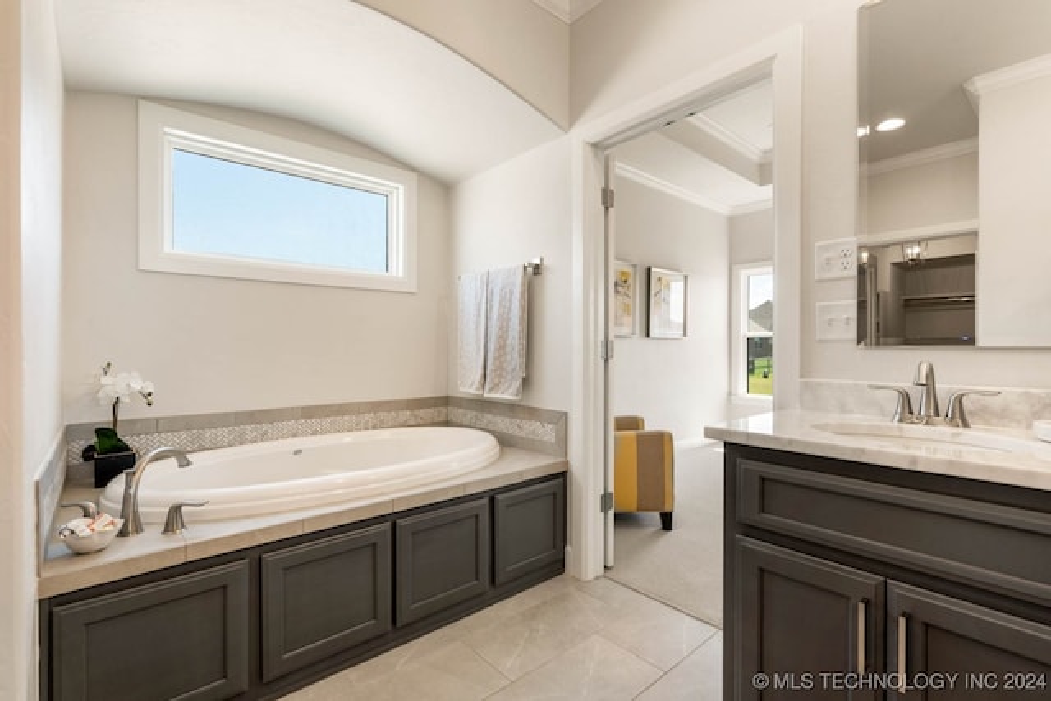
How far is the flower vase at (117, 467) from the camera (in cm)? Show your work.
Endpoints: (92, 462), (136, 462)
Real size ≈ 18.4 cm
Size in pixels = 136 - 92 = 44 px
Focal length ≈ 500 px
Distance = focal length * real size / size in pixels = 500 * 18.4 / 44 = 209.1 cm
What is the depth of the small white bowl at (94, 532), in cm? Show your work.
Endpoints: (58, 536), (121, 527)
Real size ≈ 17.9 cm
Size in pixels = sqrt((121 - 58)^2 + (536 - 527)^2) = 64 px
Distance = focal length * real size / size in pixels = 500 * 17.9 / 64 = 139.8 cm
